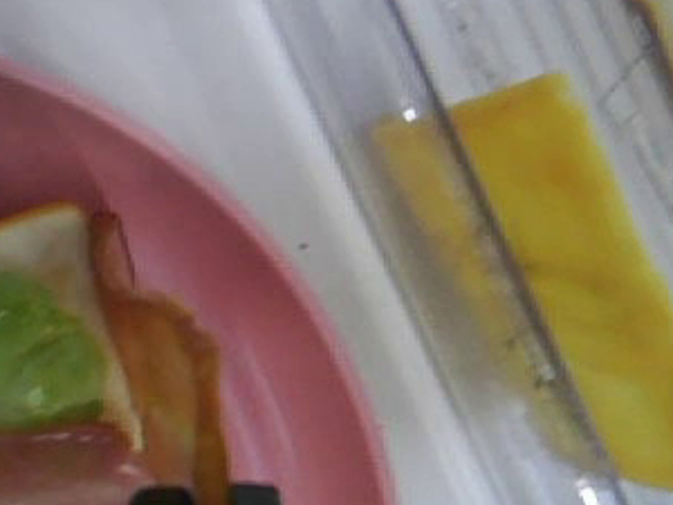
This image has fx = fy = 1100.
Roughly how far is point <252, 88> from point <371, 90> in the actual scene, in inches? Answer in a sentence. The direct distance between point <252, 88> and point <371, 90> works out to 1 inch.
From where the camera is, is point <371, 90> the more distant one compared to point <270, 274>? yes
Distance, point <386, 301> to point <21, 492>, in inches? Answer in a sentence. The distance from point <386, 301> to point <21, 492> is 4 inches.
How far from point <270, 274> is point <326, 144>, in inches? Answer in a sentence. The direct distance between point <326, 144> and point <270, 274> works out to 2 inches.
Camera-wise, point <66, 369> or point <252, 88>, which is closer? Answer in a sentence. Comparing point <66, 369> and point <252, 88>, the smaller distance from the camera belongs to point <66, 369>.
